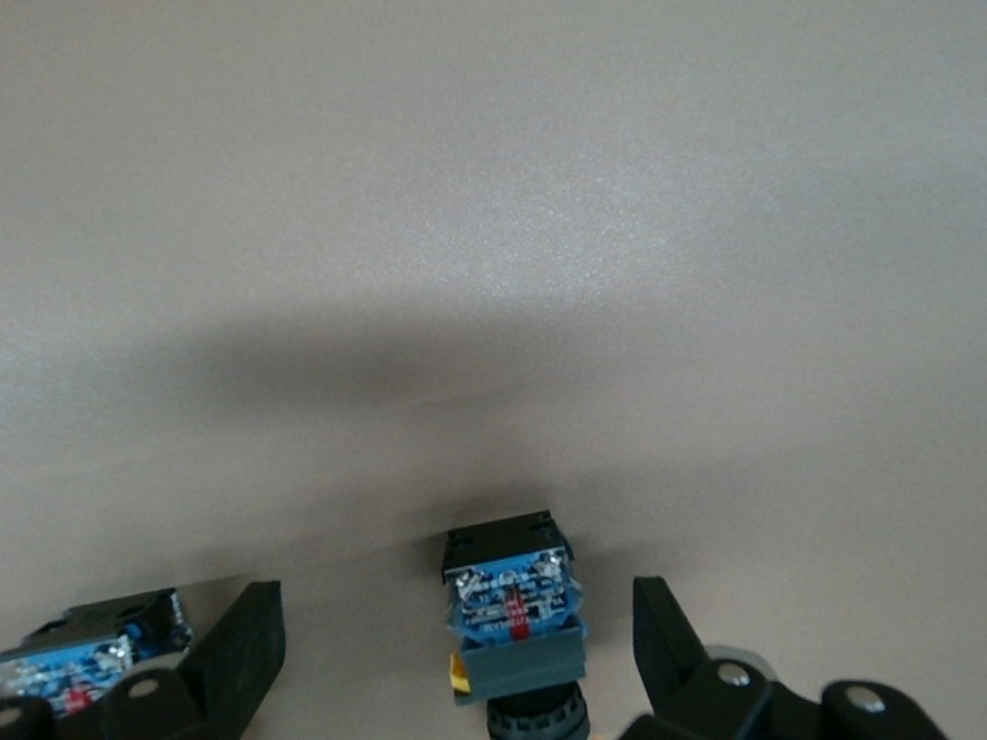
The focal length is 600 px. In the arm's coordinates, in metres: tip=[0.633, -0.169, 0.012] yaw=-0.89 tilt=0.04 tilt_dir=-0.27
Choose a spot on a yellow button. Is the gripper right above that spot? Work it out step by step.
Yellow button: pixel (514, 609)
Going straight down, the gripper lands at: (457, 589)
Offset right in the picture: about 0.015 m
Offset up in the picture: about -0.003 m
Picture right, in the arm's axes = (cos(yaw), sin(yaw)) = (cos(-0.89), sin(-0.89)) = (0.629, -0.777)
Picture up, in the arm's axes = (-sin(yaw), cos(yaw)) = (0.777, 0.629)
Move = offset right * picture right + offset up * picture up = 0.015 * (0.629, -0.777) + (-0.003) * (0.777, 0.629) = (0.007, -0.014) m
Goal = tip + move = (0.633, -0.169) + (0.007, -0.014) = (0.640, -0.183) m
Distance to move = sqrt(0.007^2 + (-0.014)^2) = 0.016 m
Lined up (within 0.02 m)? 0.016 < 0.02, so yes
